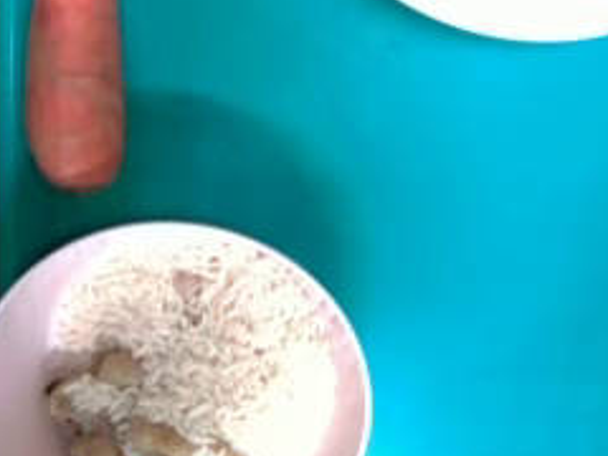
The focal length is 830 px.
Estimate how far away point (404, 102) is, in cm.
27.8
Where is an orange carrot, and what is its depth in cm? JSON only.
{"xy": [74, 49], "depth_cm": 23.6}
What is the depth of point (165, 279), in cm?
27.4
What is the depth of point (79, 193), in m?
0.27
